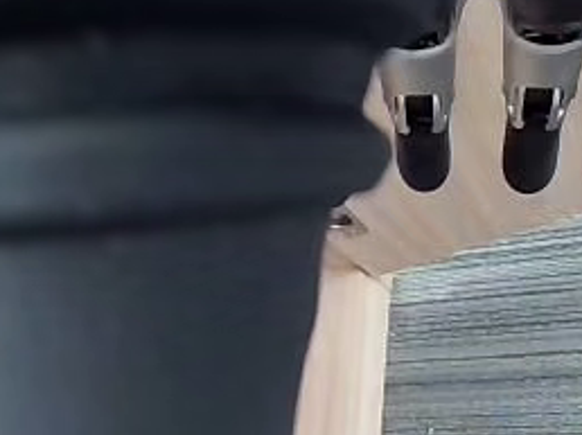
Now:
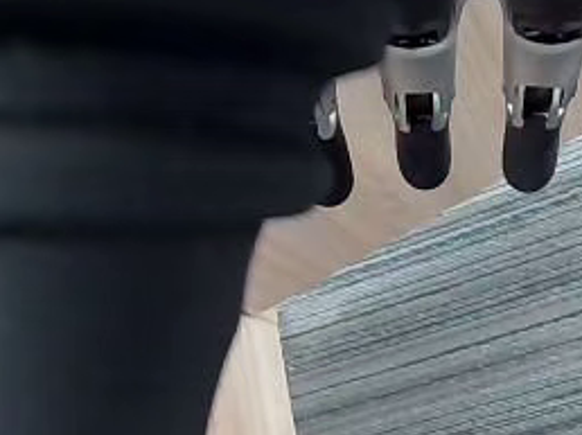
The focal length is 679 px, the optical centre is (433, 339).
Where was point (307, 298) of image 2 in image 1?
[423, 271]
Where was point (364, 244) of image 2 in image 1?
[491, 231]
